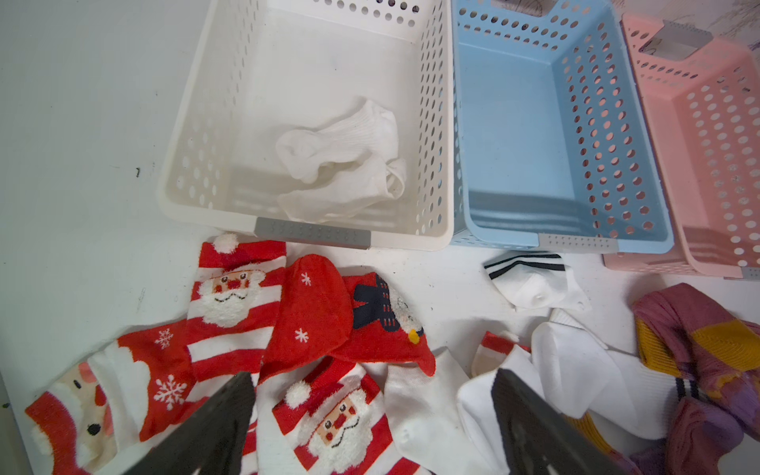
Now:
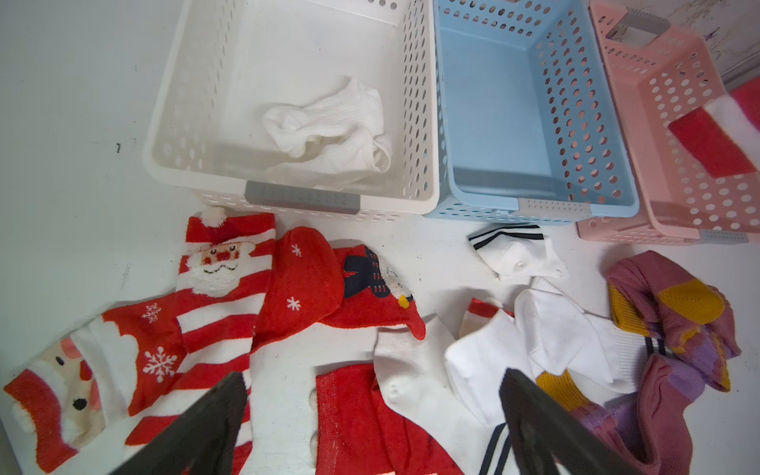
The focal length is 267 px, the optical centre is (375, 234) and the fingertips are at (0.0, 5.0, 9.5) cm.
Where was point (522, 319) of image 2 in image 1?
[539, 355]
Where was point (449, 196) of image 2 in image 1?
[463, 230]
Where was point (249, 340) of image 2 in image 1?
[256, 372]
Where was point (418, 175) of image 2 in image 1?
[433, 205]
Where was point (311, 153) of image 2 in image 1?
[324, 177]
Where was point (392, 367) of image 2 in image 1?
[403, 409]
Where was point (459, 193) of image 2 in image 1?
[474, 228]
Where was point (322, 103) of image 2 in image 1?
[336, 126]
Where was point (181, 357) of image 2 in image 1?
[190, 385]
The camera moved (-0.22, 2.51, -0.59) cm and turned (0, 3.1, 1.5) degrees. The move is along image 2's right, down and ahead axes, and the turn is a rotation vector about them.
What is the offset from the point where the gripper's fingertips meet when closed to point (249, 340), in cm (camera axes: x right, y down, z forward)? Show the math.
Match in image 1: (256, 372)
Lens distortion: small
Without the rotation = (256, 372) rotated by (0, -3.1, -1.5) degrees = (242, 379)
Parallax in y = 379 - 340 = 39 px
Pixels from centre = 379 - 234 = 145 px
Depth = (focal length · move down - pixels from centre · move ahead) / parallax = (267 · 2.51 - 145 · (-0.59)) / 39 = (670.17 - (-85.55)) / 39 = 755.72 / 39 = 19.4 cm
Right of the camera ≈ -9.1 cm
Down from the camera ≈ 7.3 cm
Offset = (right, down, depth) - fingertips = (-9.1, 7.3, 19.4) - (0.0, 5.0, 9.5) = (-9.1, 2.3, 9.9) cm
Is that point where the fingertips would close? no
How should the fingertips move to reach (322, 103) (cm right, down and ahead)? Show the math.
Match in image 1: (336, 126)
Lens distortion: small, but non-square pixels can throw off triangulation
Depth by eye ≈ 27.8 cm
Right of the camera ≈ -5.5 cm
Down from the camera ≈ -12.7 cm
Offset = (right, down, depth) - fingertips = (-5.5, -12.7, 27.8) - (0.0, 5.0, 9.5) = (-5.5, -17.7, 18.3) cm
Is that point where the fingertips would close? no
